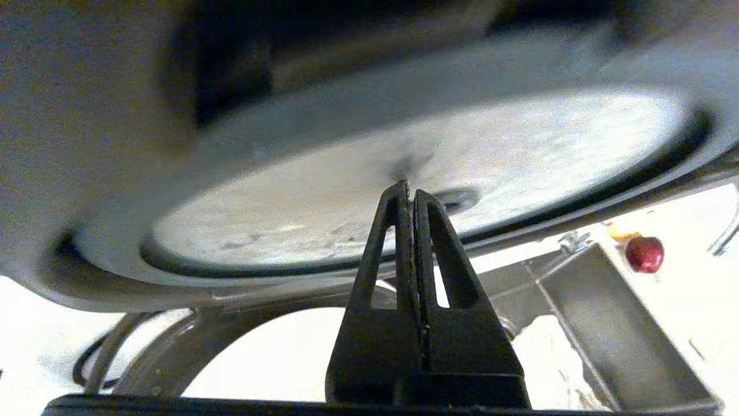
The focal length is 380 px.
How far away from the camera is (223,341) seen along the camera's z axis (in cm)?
25.3

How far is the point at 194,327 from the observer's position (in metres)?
0.253
